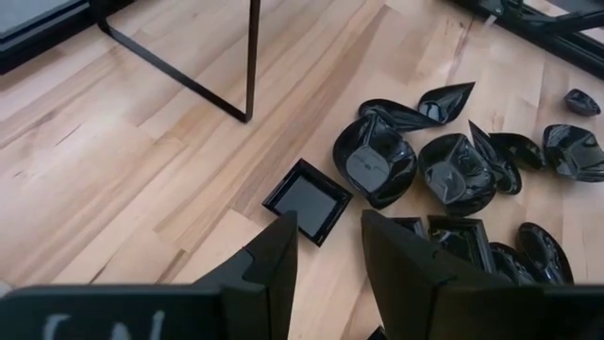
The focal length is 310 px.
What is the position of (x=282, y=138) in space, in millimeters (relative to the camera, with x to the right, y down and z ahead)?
(-23, -36, 320)

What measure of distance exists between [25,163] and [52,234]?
0.232 ft

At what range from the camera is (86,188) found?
0.253m

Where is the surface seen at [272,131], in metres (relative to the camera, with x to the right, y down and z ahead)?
(-0.034, -0.043, 0.321)

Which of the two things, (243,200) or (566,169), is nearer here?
(243,200)

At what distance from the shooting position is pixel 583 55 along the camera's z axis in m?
0.516

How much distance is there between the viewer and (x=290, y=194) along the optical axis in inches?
11.14

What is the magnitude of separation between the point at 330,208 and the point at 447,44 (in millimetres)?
356

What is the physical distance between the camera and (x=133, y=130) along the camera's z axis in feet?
0.943

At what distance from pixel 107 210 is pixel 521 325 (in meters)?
0.283

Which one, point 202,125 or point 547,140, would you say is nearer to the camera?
point 202,125

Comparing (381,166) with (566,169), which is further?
(566,169)

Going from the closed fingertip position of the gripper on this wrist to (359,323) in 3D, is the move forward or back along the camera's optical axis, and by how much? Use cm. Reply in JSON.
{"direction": "forward", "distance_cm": 13.9}

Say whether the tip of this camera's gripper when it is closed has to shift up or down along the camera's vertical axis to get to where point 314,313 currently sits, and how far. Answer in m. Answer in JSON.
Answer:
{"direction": "down", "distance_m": 0.094}

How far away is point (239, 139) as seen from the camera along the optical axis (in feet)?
1.010

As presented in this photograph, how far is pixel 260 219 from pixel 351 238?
86 millimetres

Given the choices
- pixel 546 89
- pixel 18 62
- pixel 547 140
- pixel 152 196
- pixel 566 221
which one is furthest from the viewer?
pixel 546 89

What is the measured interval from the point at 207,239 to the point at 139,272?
0.055 meters

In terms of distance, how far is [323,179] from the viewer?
11.52 inches

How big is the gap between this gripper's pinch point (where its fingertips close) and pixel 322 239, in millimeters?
163

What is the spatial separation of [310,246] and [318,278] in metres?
0.028

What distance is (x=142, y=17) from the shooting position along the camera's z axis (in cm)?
35.9

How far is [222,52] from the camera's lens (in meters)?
0.360

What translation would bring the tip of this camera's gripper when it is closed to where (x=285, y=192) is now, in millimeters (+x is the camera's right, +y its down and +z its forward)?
(-28, -1, 173)

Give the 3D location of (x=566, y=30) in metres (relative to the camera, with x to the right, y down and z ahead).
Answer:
(0.431, -0.234, 0.497)

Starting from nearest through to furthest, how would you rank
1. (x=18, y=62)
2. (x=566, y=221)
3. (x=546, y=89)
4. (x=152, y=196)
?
(x=152, y=196) < (x=18, y=62) < (x=566, y=221) < (x=546, y=89)

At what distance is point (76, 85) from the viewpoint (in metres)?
0.297
